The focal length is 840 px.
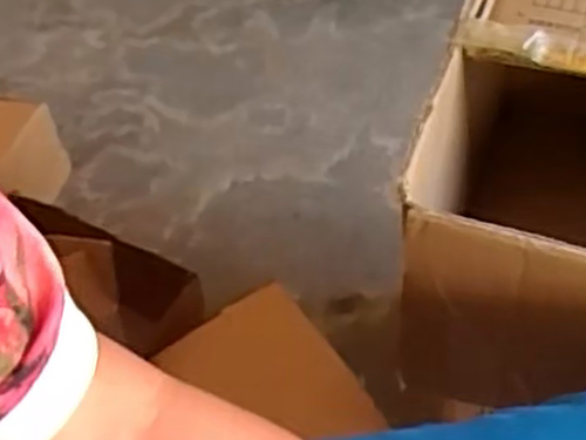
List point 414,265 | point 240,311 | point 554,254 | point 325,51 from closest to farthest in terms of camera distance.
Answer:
1. point 554,254
2. point 414,265
3. point 240,311
4. point 325,51

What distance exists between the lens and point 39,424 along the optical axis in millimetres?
313

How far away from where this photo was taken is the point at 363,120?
1.110m

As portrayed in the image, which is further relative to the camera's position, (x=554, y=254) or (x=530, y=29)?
(x=530, y=29)

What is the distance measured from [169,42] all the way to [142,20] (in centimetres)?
7.9

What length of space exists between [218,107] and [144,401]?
0.819 metres

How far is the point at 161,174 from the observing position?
1093 millimetres

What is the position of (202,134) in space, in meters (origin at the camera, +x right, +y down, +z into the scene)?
(-0.107, -0.111, 1.139)

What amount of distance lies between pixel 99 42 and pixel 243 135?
0.283 meters

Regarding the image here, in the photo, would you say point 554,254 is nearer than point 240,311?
Yes

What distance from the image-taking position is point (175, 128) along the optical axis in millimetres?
1154

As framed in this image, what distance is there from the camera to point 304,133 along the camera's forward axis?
1.116 metres

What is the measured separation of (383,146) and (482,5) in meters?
0.470

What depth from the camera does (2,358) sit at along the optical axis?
0.294 metres

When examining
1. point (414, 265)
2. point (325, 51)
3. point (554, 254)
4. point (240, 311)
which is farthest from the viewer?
point (325, 51)

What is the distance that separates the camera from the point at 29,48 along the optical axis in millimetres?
1294

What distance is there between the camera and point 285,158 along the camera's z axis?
3.541ft

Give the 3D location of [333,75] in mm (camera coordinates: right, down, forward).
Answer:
(55, -195, 1164)

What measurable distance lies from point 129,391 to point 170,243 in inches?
26.76

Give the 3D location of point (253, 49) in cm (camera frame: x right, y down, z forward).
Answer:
(-5.0, -23.4, 120.0)

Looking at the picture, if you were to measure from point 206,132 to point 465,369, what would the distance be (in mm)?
660

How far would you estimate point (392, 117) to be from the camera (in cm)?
109.4
